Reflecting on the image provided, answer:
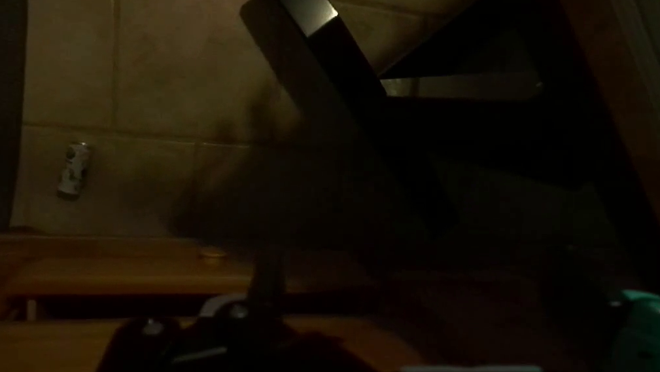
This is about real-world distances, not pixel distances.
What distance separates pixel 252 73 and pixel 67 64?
0.334 metres

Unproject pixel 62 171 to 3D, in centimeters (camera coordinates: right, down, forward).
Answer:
(-49.8, -2.6, 88.9)

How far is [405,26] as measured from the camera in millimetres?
1057

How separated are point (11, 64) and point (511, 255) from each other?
3.630ft

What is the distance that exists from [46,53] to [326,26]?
19.83 inches

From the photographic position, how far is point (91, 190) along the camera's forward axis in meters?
0.907

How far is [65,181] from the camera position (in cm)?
87.7

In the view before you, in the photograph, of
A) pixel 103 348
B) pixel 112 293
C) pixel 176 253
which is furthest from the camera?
pixel 176 253

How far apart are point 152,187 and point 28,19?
358 millimetres

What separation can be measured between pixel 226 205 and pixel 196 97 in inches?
8.75

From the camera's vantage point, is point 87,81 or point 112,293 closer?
point 112,293

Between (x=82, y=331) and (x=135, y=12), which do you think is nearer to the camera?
(x=82, y=331)

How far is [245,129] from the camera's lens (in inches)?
38.47

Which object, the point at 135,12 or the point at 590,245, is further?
the point at 590,245

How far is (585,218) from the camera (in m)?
1.215

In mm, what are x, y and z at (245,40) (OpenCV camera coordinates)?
(-167, -288, 958)

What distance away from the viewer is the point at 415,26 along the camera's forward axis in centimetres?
106.3

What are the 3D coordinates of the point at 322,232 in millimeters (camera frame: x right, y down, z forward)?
(-16, 102, 1039)

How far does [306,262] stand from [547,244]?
0.694 metres

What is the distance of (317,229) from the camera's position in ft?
3.397

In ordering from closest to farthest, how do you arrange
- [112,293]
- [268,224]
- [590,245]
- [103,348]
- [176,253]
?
1. [103,348]
2. [112,293]
3. [176,253]
4. [268,224]
5. [590,245]

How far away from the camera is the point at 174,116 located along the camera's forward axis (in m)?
0.937

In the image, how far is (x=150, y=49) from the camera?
913 mm
